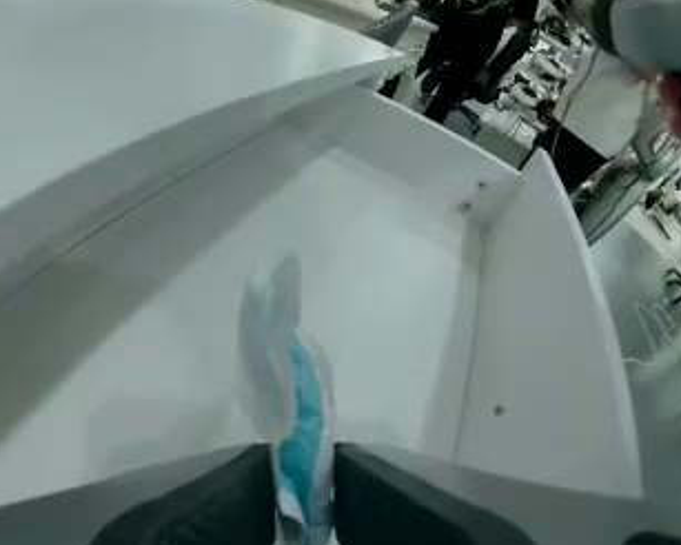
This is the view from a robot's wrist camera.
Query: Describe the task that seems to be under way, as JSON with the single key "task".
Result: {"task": "placing an item into an open drawer or taking it out"}
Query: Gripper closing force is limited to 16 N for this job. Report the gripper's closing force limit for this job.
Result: 16 N
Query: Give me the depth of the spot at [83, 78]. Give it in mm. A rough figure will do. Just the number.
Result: 94
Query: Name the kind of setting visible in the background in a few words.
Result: A cluttered indoor workspace
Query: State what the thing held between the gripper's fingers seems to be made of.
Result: Thin, flexible plastic or paper
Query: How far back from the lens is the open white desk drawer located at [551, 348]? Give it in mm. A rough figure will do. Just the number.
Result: 170
